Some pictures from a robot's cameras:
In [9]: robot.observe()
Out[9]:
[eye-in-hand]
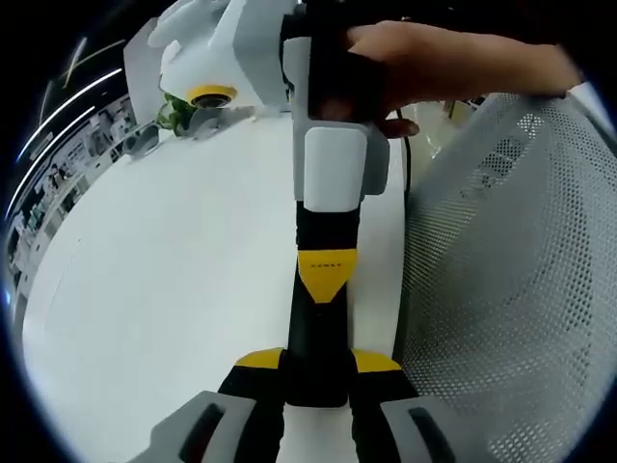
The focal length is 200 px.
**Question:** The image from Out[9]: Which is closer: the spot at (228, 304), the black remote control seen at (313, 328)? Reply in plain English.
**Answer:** In the depth comparison of the spot at (228, 304) and the black remote control seen at (313, 328), the closer one is the black remote control seen at (313, 328).

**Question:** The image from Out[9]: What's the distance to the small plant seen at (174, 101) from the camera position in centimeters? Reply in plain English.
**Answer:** The small plant seen at (174, 101) lies at roughly 37.7 cm from the camera.

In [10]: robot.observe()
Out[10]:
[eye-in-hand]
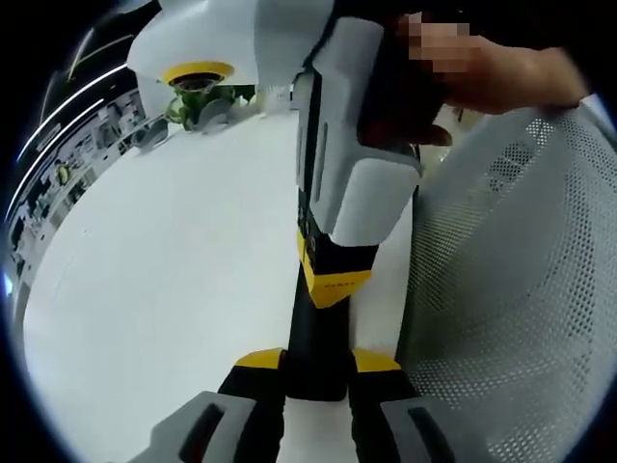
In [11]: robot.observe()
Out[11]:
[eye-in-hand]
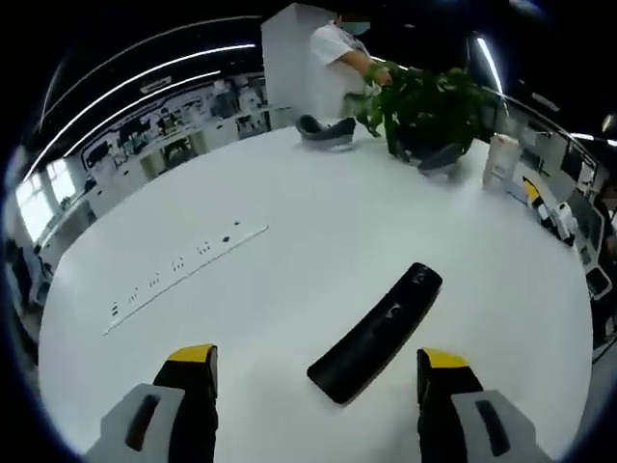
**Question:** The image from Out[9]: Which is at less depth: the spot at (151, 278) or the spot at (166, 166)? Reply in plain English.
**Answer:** Checking the spot at (151, 278) against the spot at (166, 166), the one with less depth is the spot at (151, 278).

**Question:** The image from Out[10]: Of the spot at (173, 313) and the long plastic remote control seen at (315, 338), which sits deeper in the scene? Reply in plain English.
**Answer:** Depth comparison of the spot at (173, 313) and the long plastic remote control seen at (315, 338): the farther is the spot at (173, 313).

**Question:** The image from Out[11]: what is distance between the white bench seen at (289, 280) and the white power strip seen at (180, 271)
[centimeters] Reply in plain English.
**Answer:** The distance of the white bench seen at (289, 280) from the white power strip seen at (180, 271) is about 15.1 cm.

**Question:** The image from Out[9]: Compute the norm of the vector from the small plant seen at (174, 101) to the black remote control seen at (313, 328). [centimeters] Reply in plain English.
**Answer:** distance from the small plant seen at (174, 101) to the black remote control seen at (313, 328) is roughly 69.4 cm

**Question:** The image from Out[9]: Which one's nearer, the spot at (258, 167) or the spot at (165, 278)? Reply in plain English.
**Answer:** Looking at the spot at (258, 167) and the spot at (165, 278), what sits nearer the lens is the spot at (165, 278).

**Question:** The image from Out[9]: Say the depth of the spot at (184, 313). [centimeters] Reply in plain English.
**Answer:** The camera depth at the spot at (184, 313) is 13.9 cm.

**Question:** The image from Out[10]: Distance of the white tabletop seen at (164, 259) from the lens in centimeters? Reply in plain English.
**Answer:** The distance between the lens and the white tabletop seen at (164, 259) is 17.3 cm.

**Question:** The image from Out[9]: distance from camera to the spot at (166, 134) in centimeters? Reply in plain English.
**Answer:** Looking through the camera, the spot at (166, 134) is about 54.3 cm away.

